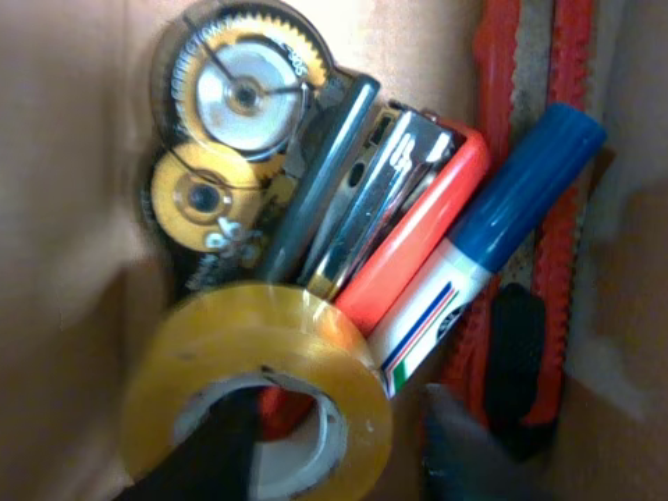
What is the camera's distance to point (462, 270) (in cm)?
10.7

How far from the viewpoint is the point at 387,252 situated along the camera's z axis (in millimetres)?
108

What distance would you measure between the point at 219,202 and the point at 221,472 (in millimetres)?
72

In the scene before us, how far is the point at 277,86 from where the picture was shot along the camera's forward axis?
117 millimetres

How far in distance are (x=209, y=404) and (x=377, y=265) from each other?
0.049 meters

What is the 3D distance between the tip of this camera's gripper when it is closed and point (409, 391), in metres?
0.044

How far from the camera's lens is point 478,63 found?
11.7 cm

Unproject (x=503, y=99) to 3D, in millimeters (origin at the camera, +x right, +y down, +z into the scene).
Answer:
(43, -38, 114)

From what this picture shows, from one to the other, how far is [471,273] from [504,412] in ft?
0.153

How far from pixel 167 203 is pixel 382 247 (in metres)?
0.060

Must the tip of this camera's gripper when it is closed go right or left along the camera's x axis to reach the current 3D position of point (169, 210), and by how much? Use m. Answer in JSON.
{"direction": "left", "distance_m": 0.044}

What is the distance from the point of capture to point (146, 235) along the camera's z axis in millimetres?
130

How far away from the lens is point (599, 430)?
0.355 ft

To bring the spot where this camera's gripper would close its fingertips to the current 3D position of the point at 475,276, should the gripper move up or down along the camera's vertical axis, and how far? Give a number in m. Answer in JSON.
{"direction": "up", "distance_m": 0.028}

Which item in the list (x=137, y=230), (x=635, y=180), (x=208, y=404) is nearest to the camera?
(x=208, y=404)

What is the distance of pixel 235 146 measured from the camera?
11.9 centimetres

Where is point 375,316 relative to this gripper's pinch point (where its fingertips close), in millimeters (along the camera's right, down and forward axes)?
(11, -18, 16)

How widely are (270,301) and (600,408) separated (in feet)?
0.276

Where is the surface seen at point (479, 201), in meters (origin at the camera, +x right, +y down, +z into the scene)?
(0.035, -0.012, 0.108)

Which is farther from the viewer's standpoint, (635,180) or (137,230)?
(137,230)

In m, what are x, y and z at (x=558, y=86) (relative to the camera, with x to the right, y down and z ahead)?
(0.056, -0.041, 0.112)

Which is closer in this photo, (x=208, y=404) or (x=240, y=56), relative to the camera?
(x=208, y=404)

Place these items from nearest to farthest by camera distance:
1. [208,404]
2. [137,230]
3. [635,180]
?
[208,404]
[635,180]
[137,230]

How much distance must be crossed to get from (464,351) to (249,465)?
0.216ft

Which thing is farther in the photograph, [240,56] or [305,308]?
[240,56]

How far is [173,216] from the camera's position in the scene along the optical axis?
0.123m

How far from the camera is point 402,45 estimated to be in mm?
118
